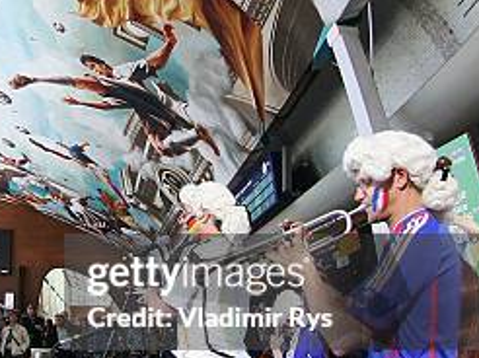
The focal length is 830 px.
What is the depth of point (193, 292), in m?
2.83
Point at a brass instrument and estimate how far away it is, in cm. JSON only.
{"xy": [328, 228], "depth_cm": 260.5}
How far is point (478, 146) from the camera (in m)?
2.73
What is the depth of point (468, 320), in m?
2.21
